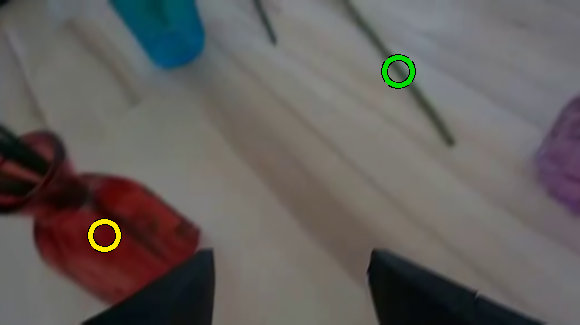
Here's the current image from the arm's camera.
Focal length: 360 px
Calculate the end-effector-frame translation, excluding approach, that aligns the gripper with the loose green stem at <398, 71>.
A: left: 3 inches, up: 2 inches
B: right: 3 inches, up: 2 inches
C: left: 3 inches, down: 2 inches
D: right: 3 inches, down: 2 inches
B
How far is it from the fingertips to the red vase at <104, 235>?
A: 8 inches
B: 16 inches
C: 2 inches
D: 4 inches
D
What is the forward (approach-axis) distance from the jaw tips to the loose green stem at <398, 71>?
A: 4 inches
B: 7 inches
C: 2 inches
B
